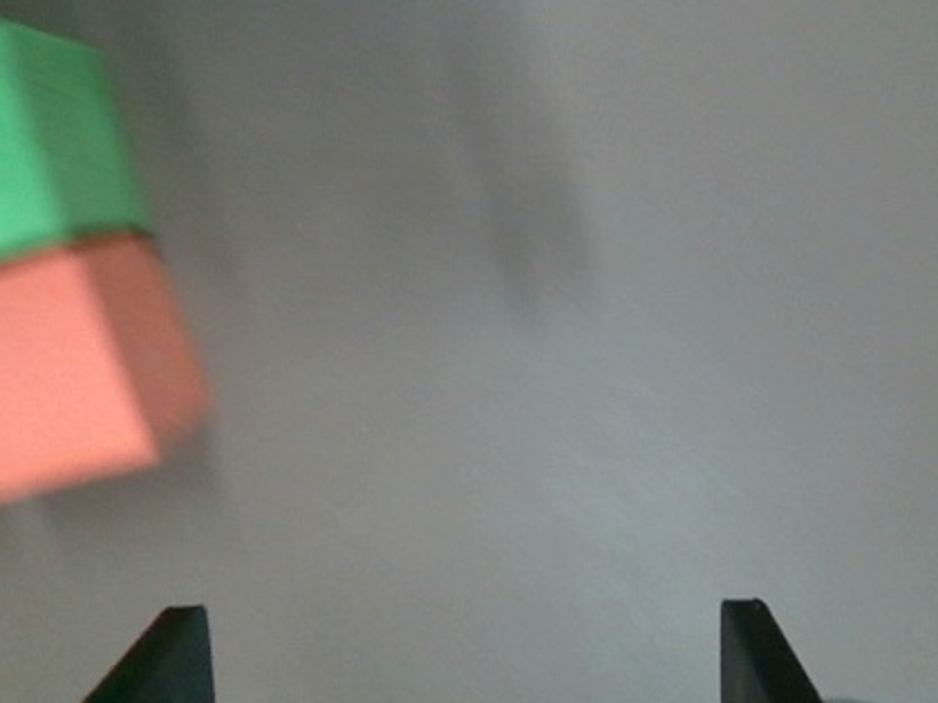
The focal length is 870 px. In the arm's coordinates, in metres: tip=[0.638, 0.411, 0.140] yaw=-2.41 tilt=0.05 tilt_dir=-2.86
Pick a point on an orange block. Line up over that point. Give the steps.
Orange block: pixel (25, 386)
Spot straight below the gripper: (472, 412)
Error right in the image ~ -0.119 m
Error up in the image ~ 0.028 m
Image right, in the arm's axes = (cos(yaw), sin(yaw)) = (cos(-2.41), sin(-2.41)) = (-0.744, -0.668)
Image up, in the arm's axes = (-sin(yaw), cos(yaw)) = (0.668, -0.744)
Move = error right * image right + error up * image up = -0.119 * (-0.744, -0.668) + 0.028 * (0.668, -0.744) = (0.107, 0.059) m
Goal = tip + move = (0.638, 0.411) + (0.107, 0.059) = (0.745, 0.470) m
Length of the move = sqrt(0.107**2 + 0.059**2) = 0.122 m
Lined up already (within 0.02 m)? 0.122 >= 0.02, so no
